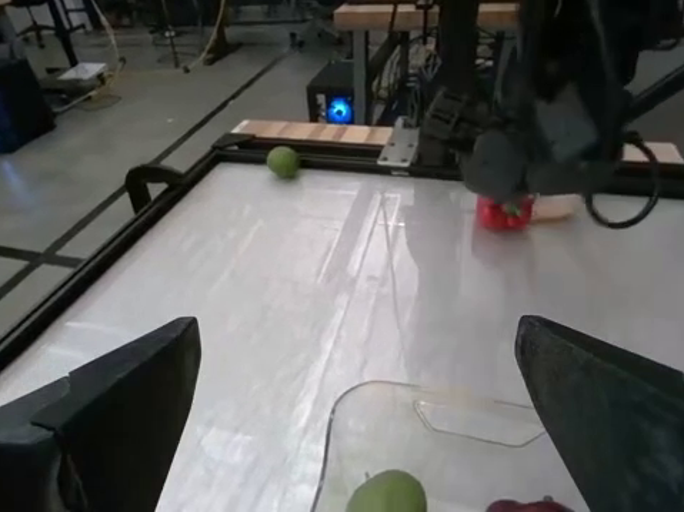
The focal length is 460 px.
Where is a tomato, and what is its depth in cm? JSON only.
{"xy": [500, 217], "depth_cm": 56.9}
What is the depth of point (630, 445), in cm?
7.3
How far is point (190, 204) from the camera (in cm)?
68.6
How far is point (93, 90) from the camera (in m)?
4.229
